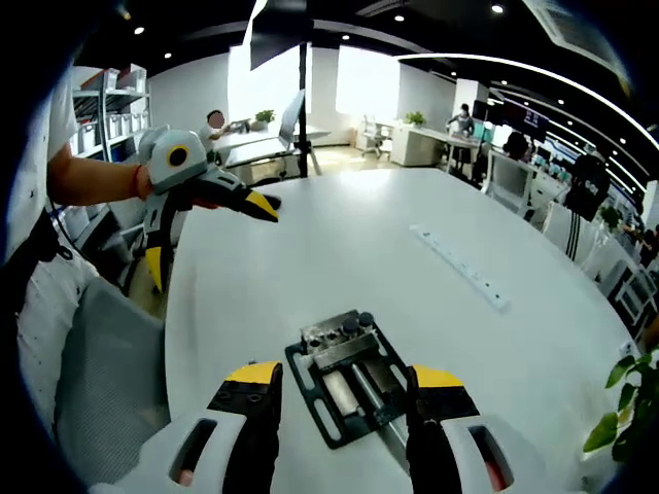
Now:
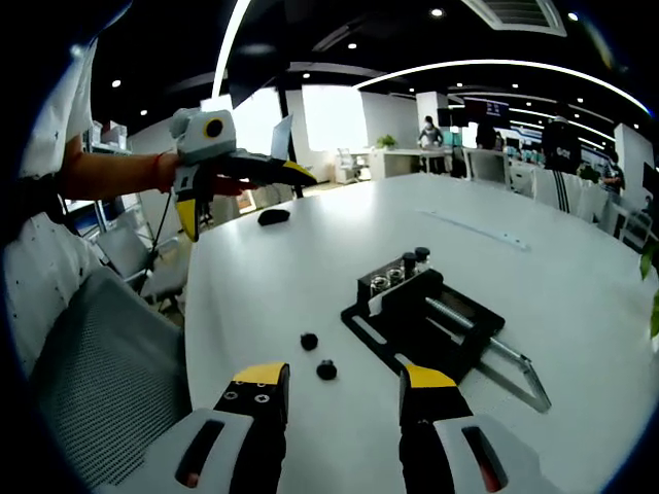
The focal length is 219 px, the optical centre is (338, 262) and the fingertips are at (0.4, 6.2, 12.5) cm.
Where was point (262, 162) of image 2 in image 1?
[227, 189]
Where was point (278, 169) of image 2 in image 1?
[242, 200]
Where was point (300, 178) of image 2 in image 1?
[260, 212]
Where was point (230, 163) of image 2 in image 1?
[198, 187]
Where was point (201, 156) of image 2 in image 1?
[169, 184]
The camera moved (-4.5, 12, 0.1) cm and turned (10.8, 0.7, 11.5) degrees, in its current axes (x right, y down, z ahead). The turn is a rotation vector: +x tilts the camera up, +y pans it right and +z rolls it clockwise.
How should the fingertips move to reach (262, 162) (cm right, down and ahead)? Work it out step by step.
Same point in image 1: (227, 189)
Lens distortion: too large to triangulate
Depth by eye ~ 24.1 cm
Right of the camera ~ -9.6 cm
Down from the camera ~ -12.6 cm
Offset = (right, down, depth) - fingertips = (-9.6, -12.6, 24.1) - (0.4, 6.2, 12.5) = (-10.0, -18.8, 11.6) cm
Is that point where the fingertips would close? no
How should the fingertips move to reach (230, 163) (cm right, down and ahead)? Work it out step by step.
Same point in image 1: (198, 187)
Lens distortion: too large to triangulate
Depth by eye ~ 23.3 cm
Right of the camera ~ -13.9 cm
Down from the camera ~ -12.7 cm
Offset = (right, down, depth) - fingertips = (-13.9, -12.7, 23.3) - (0.4, 6.2, 12.5) = (-14.3, -18.9, 10.8) cm
Is that point where the fingertips would close? no
